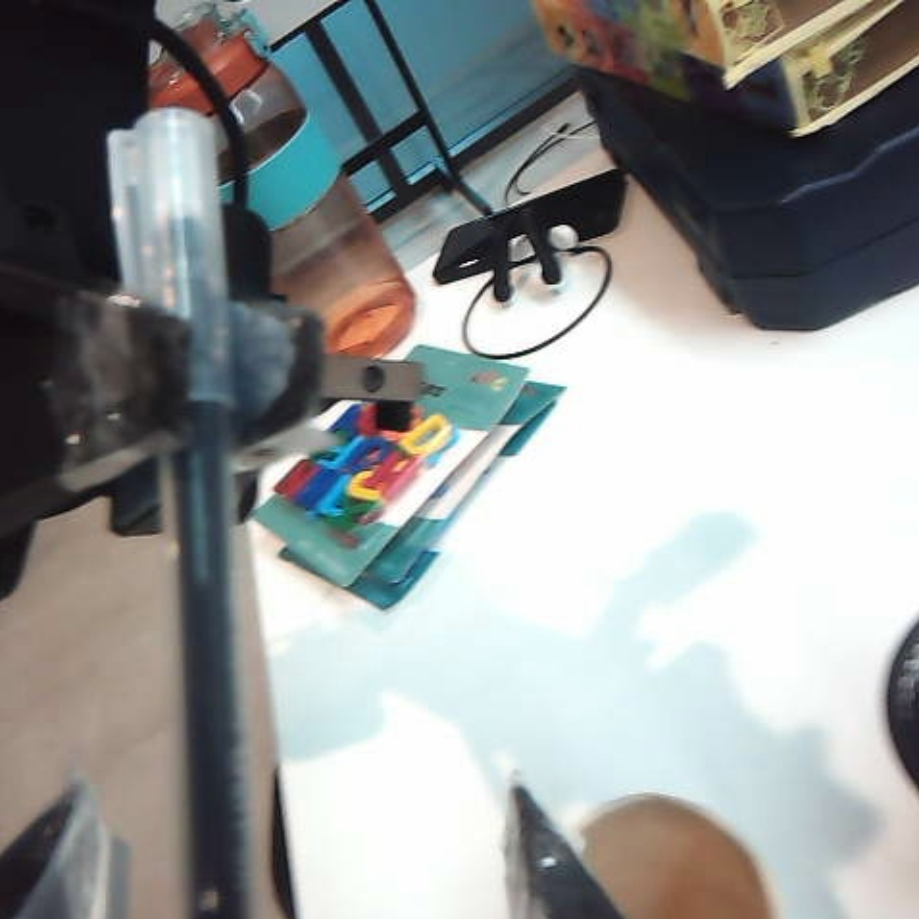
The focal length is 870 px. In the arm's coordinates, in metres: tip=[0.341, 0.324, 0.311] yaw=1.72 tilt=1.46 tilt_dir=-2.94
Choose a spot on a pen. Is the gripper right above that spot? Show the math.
Pen: pixel (210, 637)
Going straight down, the gripper lands at: (296, 798)
Error right in the picture ≈ -0.002 m
Error up in the picture ≈ 0.009 m
Picture right, in the arm's axes = (cos(yaw), sin(yaw)) = (cos(1.72), sin(1.72)) = (-0.149, 0.989)
Picture up, in the arm's axes = (-sin(yaw), cos(yaw)) = (-0.989, -0.149)
Move = error right * picture right + error up * picture up = -0.002 * (-0.149, 0.989) + 0.009 * (-0.989, -0.149) = (-0.009, -0.003) m
Target = tip + move = (0.341, 0.324) + (-0.009, -0.003) = (0.332, 0.321) m
Length of the move = sqrt((-0.009)^2 + (-0.003)^2) = 0.009 m
Lined up (within 0.02 m)? 0.009 < 0.02, so yes
